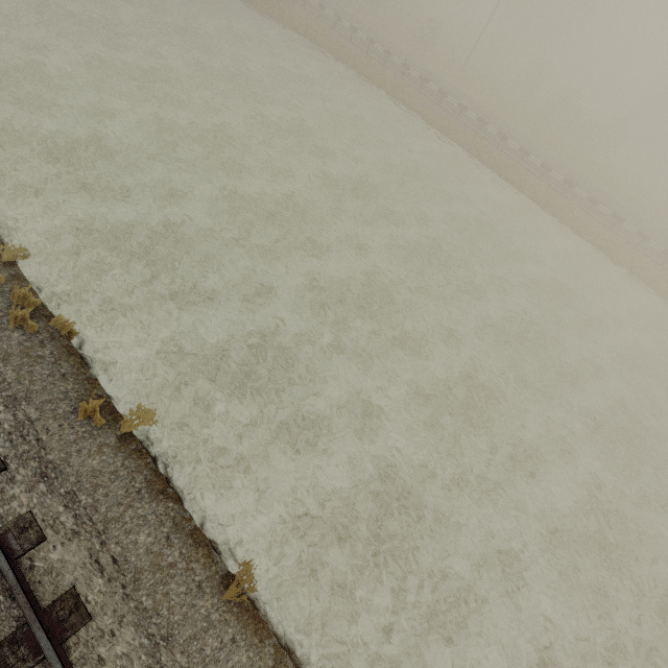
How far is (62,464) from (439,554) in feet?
28.1

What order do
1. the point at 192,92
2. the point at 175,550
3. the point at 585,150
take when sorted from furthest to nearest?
the point at 585,150
the point at 192,92
the point at 175,550

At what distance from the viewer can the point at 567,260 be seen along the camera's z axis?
20.1 meters

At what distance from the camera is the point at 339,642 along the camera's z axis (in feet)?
22.4

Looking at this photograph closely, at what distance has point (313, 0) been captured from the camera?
1164 inches

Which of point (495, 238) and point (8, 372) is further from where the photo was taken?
point (495, 238)

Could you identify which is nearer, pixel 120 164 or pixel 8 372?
pixel 8 372

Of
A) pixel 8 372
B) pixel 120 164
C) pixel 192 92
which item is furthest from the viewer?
pixel 192 92

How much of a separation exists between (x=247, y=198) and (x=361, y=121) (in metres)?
12.6

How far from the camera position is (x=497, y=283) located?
16.1m

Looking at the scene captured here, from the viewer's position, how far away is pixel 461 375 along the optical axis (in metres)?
12.1

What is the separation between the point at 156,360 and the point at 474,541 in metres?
9.69

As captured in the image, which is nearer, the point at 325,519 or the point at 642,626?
the point at 325,519

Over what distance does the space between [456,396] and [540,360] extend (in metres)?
5.05

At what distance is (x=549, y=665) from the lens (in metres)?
7.73

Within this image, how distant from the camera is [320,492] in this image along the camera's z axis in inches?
328

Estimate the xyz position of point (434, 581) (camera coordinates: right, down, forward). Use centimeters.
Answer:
(241, 594, 801)

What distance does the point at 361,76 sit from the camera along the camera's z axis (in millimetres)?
25672

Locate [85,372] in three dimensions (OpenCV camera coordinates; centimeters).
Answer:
(-552, 84, 741)

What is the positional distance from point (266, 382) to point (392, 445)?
161 inches
